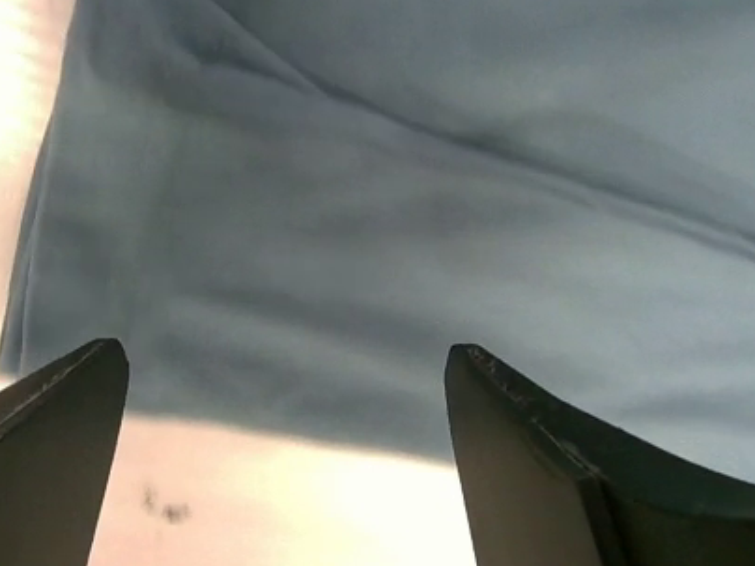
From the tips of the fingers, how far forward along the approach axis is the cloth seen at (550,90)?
4.6 cm
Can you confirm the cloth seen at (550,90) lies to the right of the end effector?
yep
